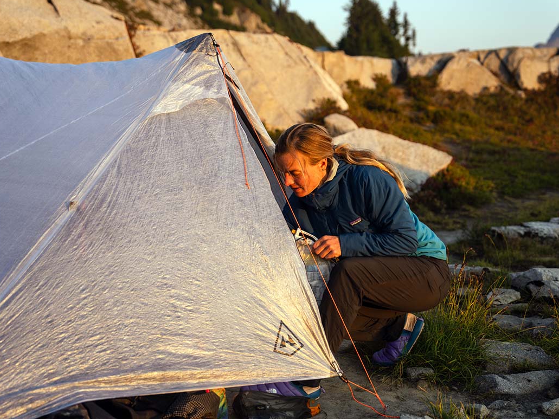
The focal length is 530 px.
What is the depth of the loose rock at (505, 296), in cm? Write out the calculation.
Edge pixels: (486, 297), (520, 295)
Actual size: about 32.7 cm
Size in pixels = sqrt((520 - 486)^2 + (297 - 295)^2) = 34 px
Depth = focal length * actual size / size in pixels = 530 * 32.7 / 34 = 509.7 cm
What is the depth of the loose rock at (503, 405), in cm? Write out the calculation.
Edge pixels: (486, 406), (520, 406)
Actual size: about 20.9 cm
Size in pixels = 520 - 486 = 34 px
Depth = focal length * actual size / size in pixels = 530 * 20.9 / 34 = 325.8 cm
